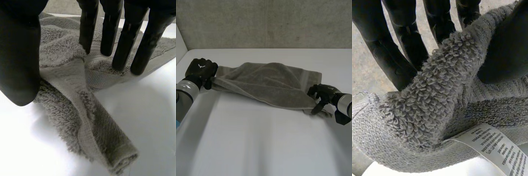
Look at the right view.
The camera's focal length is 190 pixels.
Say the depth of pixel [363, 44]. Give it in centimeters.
56.3 centimeters from the camera.
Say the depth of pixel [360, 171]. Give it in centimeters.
59.3 centimeters from the camera.
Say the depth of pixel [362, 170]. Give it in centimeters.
59.4 centimeters from the camera.
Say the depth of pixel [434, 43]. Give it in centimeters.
60.8 centimeters from the camera.
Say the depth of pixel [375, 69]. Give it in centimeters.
57.8 centimeters from the camera.
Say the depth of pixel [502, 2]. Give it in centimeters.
64.1 centimeters from the camera.
